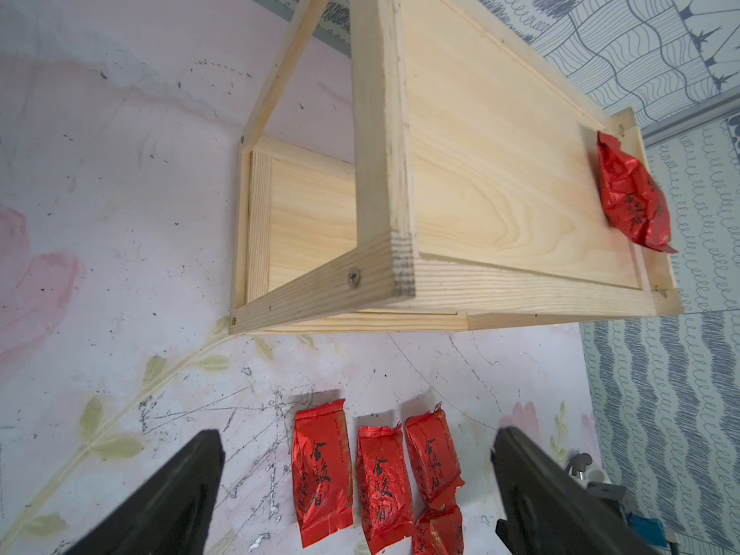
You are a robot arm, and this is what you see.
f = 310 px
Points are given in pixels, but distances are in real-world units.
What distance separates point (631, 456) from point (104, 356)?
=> About 87.8 cm
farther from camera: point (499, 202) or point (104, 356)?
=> Point (104, 356)
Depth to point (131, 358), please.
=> About 23.1 cm
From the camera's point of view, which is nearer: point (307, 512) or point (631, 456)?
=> Point (307, 512)
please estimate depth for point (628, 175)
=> About 24.5 cm
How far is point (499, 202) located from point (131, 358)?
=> About 27.6 cm
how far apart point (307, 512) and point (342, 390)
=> About 10.1 cm
